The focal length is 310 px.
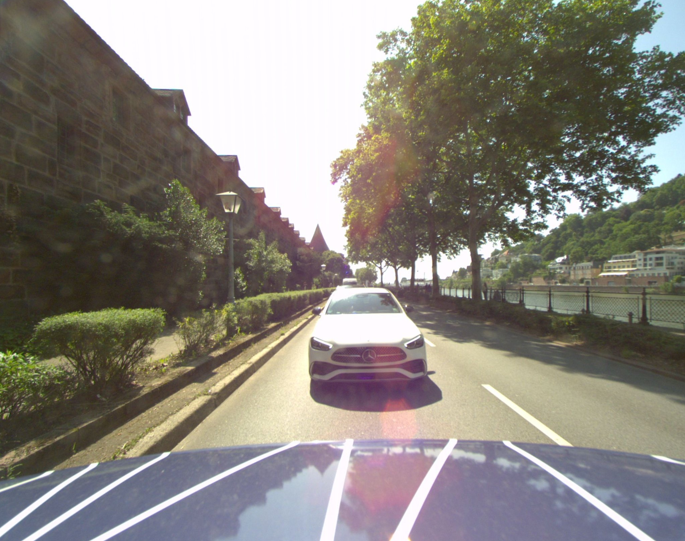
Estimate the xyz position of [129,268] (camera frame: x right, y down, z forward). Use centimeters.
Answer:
(-615, -2, 905)

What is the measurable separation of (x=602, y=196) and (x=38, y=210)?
2470 cm

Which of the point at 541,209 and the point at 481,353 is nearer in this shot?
the point at 481,353

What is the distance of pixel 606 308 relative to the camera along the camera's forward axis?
462 inches

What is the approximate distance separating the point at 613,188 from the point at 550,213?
5323 millimetres

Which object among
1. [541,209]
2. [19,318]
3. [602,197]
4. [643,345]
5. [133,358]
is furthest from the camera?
[541,209]

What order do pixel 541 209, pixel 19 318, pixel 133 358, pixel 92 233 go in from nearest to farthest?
pixel 133 358
pixel 19 318
pixel 92 233
pixel 541 209

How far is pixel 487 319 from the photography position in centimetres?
1308

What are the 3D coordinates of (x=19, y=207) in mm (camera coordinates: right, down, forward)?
(-7504, -1450, 7438)

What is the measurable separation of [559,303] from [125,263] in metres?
17.9

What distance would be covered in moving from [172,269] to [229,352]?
6.33 meters

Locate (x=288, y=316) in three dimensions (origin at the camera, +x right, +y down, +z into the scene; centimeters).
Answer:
(-212, 183, 1217)

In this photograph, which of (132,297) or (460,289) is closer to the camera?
(132,297)

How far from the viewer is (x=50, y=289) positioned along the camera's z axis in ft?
25.0

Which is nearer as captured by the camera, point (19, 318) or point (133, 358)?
point (133, 358)

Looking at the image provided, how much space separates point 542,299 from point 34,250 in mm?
19887

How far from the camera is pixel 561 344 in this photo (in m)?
8.07

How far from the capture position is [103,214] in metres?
8.17

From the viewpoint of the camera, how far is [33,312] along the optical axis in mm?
7701

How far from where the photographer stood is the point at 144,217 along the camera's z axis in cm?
1199

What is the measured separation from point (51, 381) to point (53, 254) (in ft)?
20.8

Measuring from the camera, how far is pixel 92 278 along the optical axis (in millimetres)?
8121

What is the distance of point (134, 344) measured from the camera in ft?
11.3
